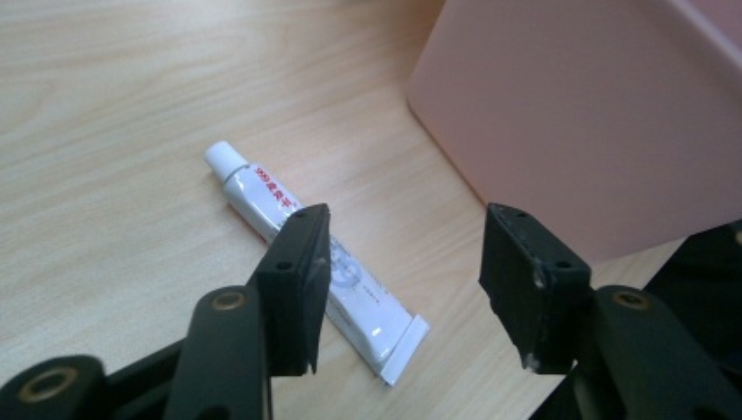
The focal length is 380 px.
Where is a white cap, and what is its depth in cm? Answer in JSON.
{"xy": [223, 158], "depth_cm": 17.1}
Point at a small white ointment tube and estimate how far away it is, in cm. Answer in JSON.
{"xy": [385, 333], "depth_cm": 16.6}
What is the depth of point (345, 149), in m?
0.211
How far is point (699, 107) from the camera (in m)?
0.116
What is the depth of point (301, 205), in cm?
17.7
